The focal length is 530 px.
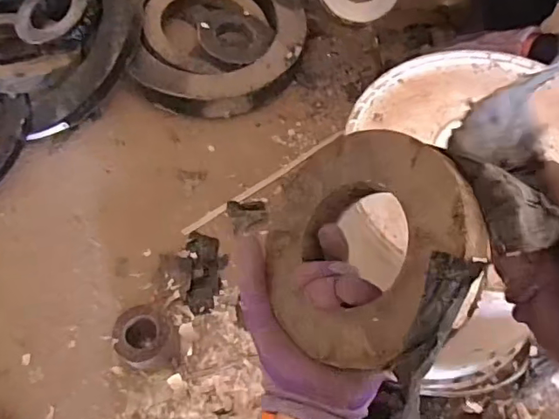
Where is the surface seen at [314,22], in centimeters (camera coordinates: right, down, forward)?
(7.7, -40.8, 115.5)

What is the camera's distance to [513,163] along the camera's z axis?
1.144 ft

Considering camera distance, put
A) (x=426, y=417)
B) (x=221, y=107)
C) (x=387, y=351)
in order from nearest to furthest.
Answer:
1. (x=387, y=351)
2. (x=426, y=417)
3. (x=221, y=107)

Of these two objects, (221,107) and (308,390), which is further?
(221,107)

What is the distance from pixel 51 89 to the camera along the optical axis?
101.6 cm

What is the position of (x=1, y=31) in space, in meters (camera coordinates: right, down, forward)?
(-0.577, -0.369, 1.100)

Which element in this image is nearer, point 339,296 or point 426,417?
point 339,296

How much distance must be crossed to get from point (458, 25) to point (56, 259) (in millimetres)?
917

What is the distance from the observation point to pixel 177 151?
1.036 metres

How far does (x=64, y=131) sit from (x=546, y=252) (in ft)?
3.115

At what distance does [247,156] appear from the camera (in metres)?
1.023

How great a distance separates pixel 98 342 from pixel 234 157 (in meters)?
0.411

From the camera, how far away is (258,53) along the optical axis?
3.538ft

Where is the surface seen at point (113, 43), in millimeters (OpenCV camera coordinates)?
(-316, -316, 1009)

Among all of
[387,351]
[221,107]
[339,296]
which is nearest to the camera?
[387,351]

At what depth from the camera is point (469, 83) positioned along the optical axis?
593 millimetres

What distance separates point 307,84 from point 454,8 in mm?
351

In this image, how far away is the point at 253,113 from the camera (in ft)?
3.509

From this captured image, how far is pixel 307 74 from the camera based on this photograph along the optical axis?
1.105 meters

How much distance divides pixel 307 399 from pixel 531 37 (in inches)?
20.28

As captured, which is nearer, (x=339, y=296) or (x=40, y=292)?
(x=339, y=296)

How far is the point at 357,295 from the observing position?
32.7 cm

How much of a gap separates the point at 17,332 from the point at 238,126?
1.769ft
